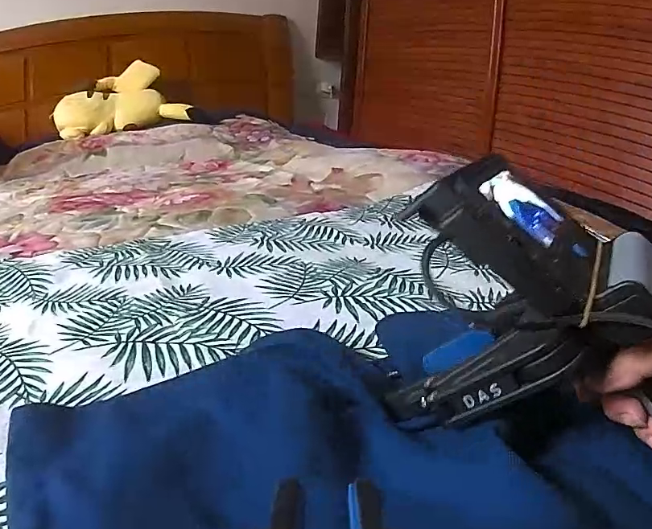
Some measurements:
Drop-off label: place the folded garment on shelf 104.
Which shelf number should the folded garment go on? Shelf 104
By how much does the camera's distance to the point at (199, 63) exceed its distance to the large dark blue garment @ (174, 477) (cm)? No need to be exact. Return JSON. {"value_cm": 158}
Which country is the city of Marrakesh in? Marrakesh is in Morocco.
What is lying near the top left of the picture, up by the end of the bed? It is a soft plush toy lying on its side.
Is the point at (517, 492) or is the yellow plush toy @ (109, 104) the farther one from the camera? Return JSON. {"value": "yellow plush toy @ (109, 104)"}
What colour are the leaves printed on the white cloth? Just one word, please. Green
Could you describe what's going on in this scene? A hand is holding a black gripper device over a piece of fabric spread on a bed. The bed has a floral cover and a leaf-patterned cloth, with a soft toy resting near the headboard. Slatted wooden doors stand in the background.
